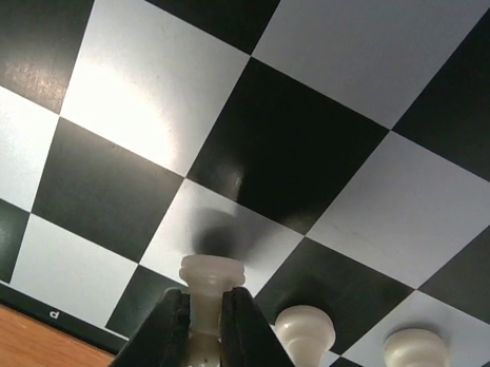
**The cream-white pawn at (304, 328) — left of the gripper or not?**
no

